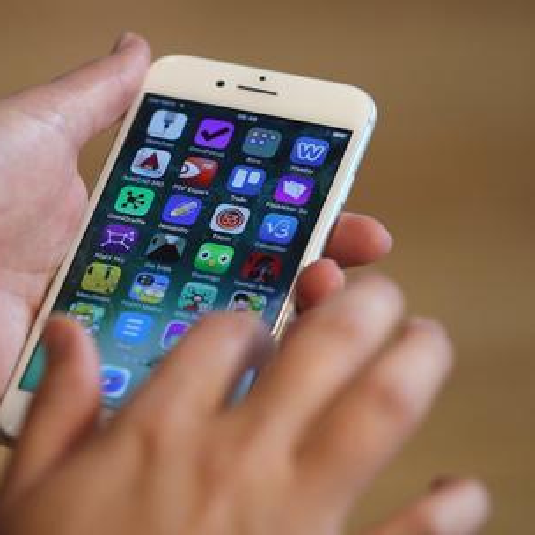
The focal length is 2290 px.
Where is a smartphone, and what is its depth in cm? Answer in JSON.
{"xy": [201, 215], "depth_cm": 64.9}
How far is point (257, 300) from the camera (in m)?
0.627
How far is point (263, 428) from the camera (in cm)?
47.5
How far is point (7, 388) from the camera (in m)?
0.622
